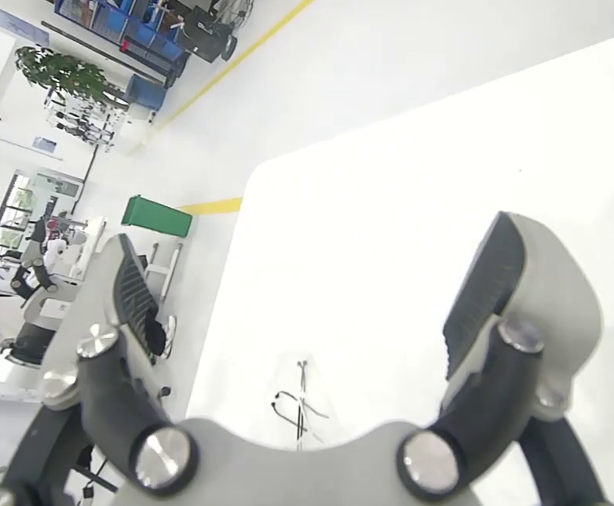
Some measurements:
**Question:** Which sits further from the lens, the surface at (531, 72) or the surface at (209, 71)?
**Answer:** The surface at (209, 71) is the farther one.

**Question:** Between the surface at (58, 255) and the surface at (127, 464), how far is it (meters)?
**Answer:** About 3.14 metres, straight-line.

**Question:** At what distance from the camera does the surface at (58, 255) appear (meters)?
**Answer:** Roughly 2.60 metres from the viewpoint.

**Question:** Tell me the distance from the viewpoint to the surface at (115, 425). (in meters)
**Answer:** Looks like 0.07 metres.

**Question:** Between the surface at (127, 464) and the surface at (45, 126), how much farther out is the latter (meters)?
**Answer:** Something like 5.50 metres.

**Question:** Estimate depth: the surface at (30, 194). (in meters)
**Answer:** 5.53 metres, roughly.

